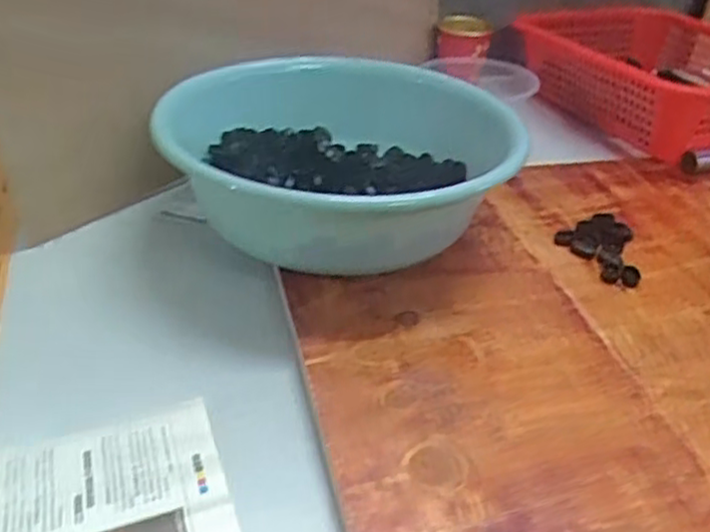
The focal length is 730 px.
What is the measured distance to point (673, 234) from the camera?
673 mm

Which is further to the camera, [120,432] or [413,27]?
[413,27]

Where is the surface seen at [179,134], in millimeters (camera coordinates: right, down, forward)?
(-148, -111, 610)

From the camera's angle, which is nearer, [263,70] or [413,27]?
[263,70]

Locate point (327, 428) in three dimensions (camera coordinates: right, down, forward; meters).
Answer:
(-0.017, 0.100, 0.447)

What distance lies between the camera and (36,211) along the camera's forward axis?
2.170ft

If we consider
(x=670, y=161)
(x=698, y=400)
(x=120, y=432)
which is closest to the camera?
(x=120, y=432)

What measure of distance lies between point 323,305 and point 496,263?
0.160 meters

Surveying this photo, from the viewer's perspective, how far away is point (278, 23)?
0.695m

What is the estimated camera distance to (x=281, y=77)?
2.328ft

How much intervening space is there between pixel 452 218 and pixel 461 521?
0.770 feet

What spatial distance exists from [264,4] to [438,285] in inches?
11.05

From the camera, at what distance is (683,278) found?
0.615 metres

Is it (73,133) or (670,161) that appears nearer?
(73,133)

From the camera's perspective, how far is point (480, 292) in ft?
1.904

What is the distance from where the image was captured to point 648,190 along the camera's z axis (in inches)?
29.47

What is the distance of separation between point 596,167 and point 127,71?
1.567 feet

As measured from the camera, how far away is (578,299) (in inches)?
22.50

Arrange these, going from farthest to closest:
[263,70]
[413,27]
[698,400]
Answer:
[413,27] > [263,70] > [698,400]

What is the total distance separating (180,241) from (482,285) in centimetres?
26.2

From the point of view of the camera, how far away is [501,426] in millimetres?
462

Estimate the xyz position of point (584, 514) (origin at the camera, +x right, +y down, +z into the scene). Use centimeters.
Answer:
(12.8, 13.9, 41.1)

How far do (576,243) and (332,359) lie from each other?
267mm
